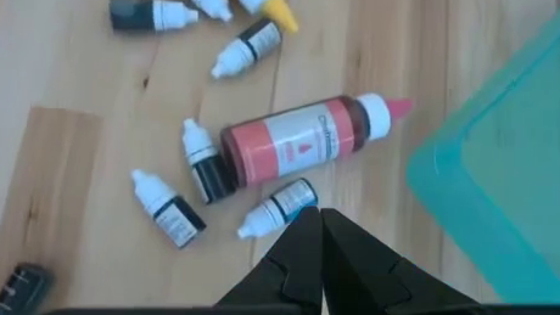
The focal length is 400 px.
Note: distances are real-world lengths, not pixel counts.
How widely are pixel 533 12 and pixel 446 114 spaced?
4.95 inches

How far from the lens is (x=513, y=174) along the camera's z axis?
279mm

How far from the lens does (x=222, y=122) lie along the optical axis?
0.24m

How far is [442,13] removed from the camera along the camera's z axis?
11.42 inches

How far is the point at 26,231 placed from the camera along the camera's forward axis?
0.21 metres

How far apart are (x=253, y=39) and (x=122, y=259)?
14.4 centimetres

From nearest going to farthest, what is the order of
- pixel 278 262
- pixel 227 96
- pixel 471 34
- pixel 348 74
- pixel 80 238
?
pixel 278 262
pixel 80 238
pixel 227 96
pixel 348 74
pixel 471 34

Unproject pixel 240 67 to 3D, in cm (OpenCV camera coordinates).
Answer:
(-2.3, -5.3, 23.4)

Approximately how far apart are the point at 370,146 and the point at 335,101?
5.0cm

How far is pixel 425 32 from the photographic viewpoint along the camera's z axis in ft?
0.93

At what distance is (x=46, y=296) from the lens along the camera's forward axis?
20.3cm

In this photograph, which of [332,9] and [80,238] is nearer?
[80,238]

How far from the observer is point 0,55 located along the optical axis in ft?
0.71

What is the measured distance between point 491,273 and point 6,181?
0.934 ft

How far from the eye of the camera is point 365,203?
0.823ft

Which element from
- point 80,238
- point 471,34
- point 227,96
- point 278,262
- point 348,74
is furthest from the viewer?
point 471,34

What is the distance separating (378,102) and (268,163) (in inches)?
3.00

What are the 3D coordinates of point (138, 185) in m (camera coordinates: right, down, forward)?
(-0.075, 0.015, 0.210)

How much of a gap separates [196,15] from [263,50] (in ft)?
0.15

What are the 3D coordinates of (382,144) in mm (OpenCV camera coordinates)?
(68, -9, 261)

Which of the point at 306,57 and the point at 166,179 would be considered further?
the point at 306,57

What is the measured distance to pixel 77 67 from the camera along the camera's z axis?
22.5cm

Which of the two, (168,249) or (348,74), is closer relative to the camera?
(168,249)
